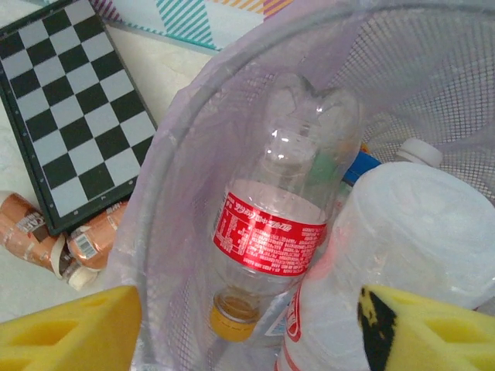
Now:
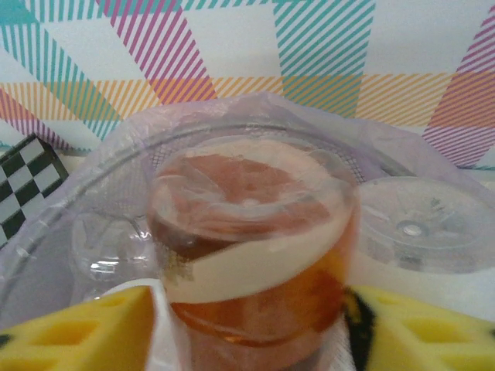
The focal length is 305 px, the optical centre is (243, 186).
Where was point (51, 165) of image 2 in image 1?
[103, 34]
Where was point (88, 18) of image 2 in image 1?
out of view
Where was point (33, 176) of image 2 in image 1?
[81, 42]
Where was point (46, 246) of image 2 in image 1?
[221, 103]
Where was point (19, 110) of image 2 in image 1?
out of view
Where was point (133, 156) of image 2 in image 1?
[337, 18]
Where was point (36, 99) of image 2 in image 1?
out of view
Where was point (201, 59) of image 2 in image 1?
out of view
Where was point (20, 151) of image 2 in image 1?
[65, 9]
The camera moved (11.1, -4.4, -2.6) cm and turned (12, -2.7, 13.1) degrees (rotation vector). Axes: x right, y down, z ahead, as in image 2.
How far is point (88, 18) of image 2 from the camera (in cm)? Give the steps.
Match in image 1: out of view, so can't triangulate
Depth by eye ≈ 31.7 cm
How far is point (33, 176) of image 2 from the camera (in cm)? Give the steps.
Match in image 1: (81, 42)
Lens distortion: small
Without the rotation = (81, 42) rotated by (-12, 2.7, -13.1) degrees = (89, 150)
Shift in x = 89 − 33 = 56 px
Pixels from centre = 89 − 243 = -154 px
Depth = (focal length × move right − pixels from centre × move ahead) / shift = (305 × 11.1 − (-154) × (-2.6)) / 56 = (3385.5 − 400.4) / 56 = 2985.1 / 56 = 53.3 cm
